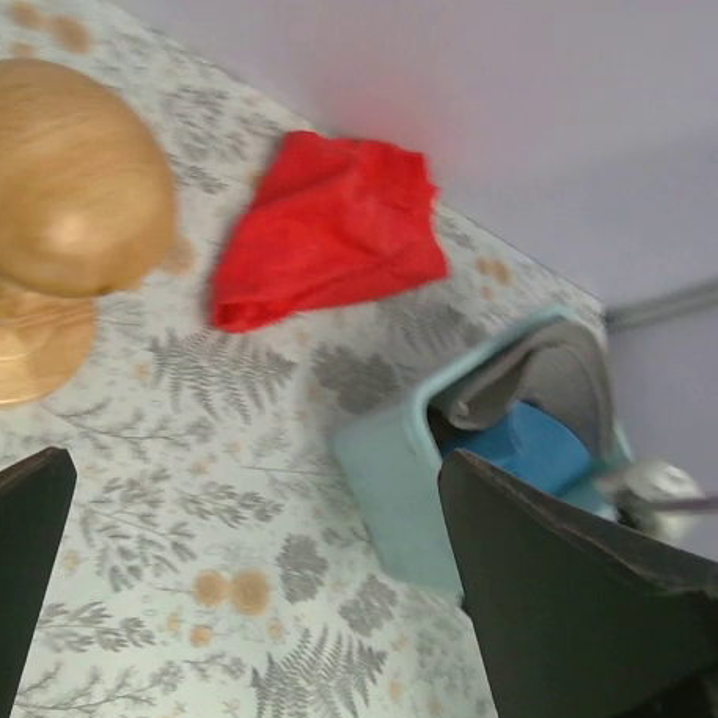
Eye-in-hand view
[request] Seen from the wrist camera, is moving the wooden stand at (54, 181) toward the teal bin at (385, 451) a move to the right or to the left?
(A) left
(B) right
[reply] B
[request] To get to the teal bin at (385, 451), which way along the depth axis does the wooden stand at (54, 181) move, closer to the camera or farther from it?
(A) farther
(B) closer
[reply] A
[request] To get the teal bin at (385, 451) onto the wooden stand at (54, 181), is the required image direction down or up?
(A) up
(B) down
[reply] A
